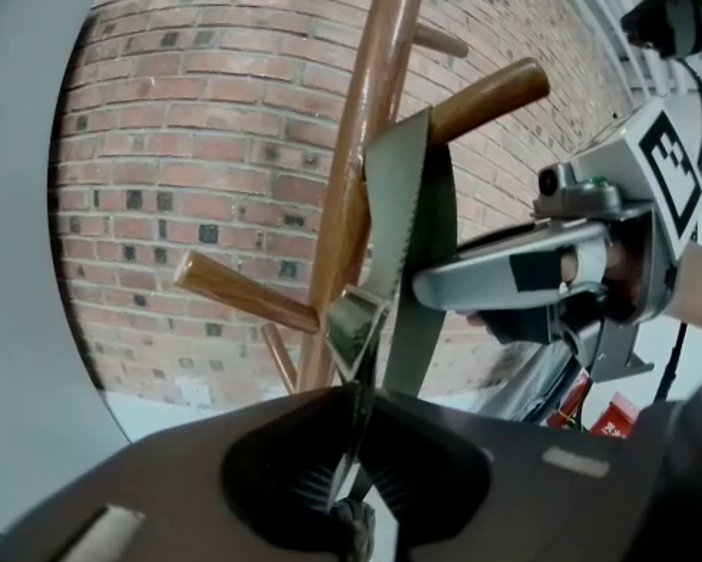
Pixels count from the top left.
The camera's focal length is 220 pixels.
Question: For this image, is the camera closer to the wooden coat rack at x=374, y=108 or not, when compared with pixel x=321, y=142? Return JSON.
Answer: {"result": true}

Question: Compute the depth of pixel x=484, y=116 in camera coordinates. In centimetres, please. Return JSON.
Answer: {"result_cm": 6.7}

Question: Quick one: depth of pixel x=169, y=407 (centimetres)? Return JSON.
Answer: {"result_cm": 52.9}

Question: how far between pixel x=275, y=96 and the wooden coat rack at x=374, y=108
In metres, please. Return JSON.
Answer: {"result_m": 0.382}

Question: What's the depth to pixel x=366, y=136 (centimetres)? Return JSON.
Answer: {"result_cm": 10.7}

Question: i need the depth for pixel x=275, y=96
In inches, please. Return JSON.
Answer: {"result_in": 13.0}

